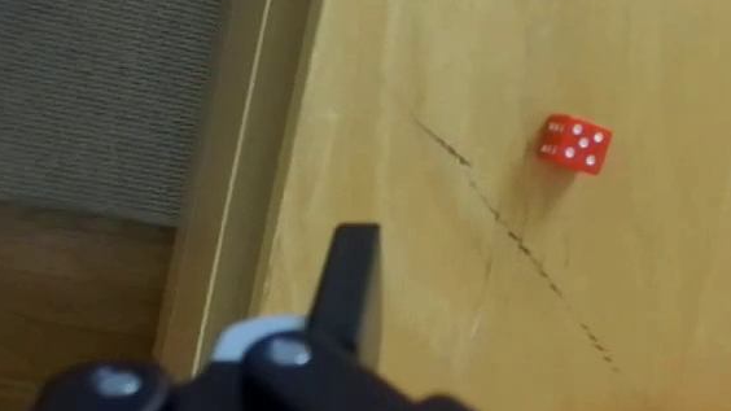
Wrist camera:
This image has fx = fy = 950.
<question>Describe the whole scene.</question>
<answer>A red die with white dots sits on a light wooden surface that has a dark, broken scratch-like line running diagonally across it. Part of a black gripper shows at the bottom, and a grey textured area and a darker brown area are visible past the edge of the surface on the left.</answer>
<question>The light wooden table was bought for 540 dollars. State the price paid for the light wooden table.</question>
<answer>The light wooden table cost 540 dollars.</answer>
<question>How far into the scene is the spot at column 84, row 21, counting from the camera?</question>
<answer>about 103.9cm</answer>
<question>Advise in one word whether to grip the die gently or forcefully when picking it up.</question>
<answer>Gently</answer>
<question>I'm trying to tell which is farther from the camera, the spot at column 136, row 184 or the spot at column 594, row 119.</question>
<answer>the spot at column 136, row 184</answer>
<question>Compute the depth of the spot at column 103, row 257 in camera coordinates.</question>
<answer>about 109.0cm</answer>
<question>Which is further off, the die at column 577, row 145 or the spot at column 25, row 345?</question>
<answer>the spot at column 25, row 345</answer>
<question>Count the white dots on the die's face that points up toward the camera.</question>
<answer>Five dots</answer>
